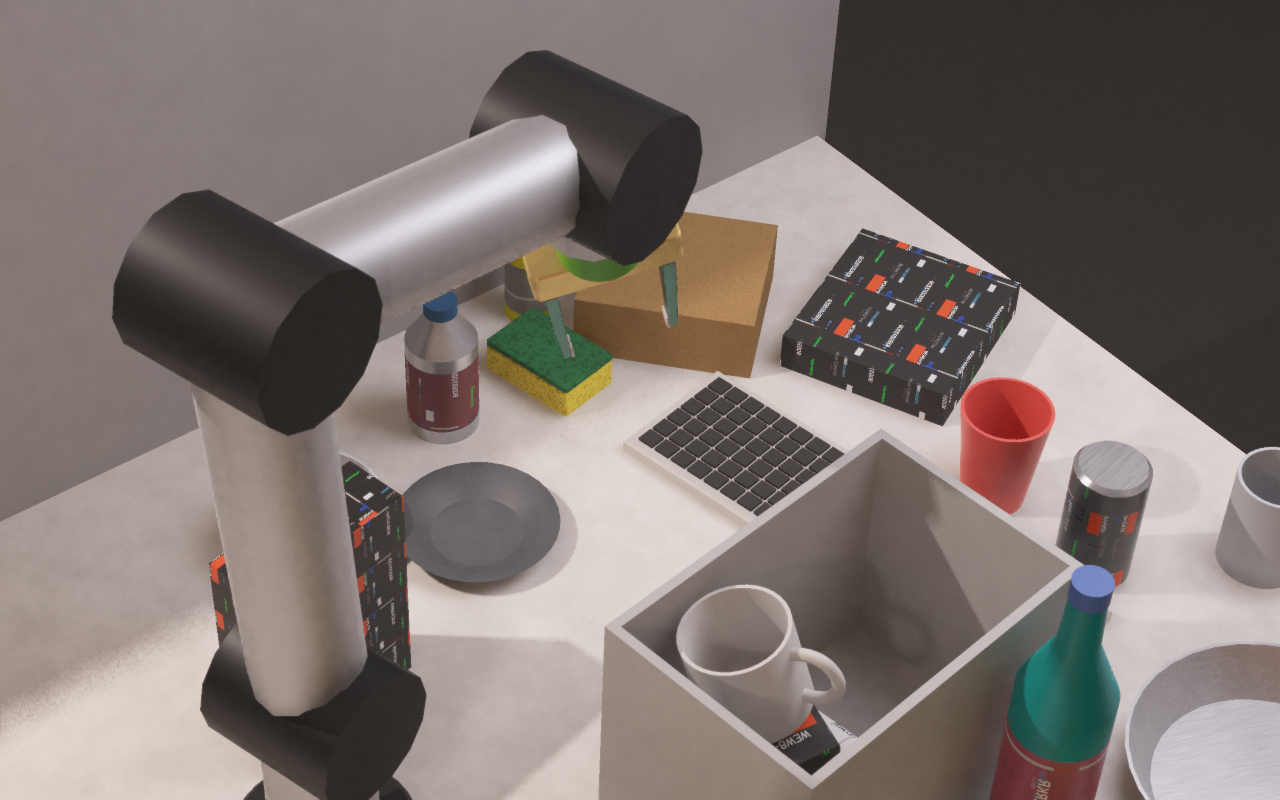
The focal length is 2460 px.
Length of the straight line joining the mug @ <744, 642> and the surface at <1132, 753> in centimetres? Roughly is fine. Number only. 33
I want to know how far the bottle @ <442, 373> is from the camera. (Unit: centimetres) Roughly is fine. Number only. 213
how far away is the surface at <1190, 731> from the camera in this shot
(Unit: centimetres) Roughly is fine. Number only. 198
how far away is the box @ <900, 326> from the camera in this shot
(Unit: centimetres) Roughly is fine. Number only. 227
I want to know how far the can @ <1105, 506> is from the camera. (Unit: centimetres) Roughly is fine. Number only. 202
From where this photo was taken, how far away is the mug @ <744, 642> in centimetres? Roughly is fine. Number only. 185
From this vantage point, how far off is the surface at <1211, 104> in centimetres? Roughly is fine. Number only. 372
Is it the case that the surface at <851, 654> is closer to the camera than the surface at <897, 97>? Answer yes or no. Yes
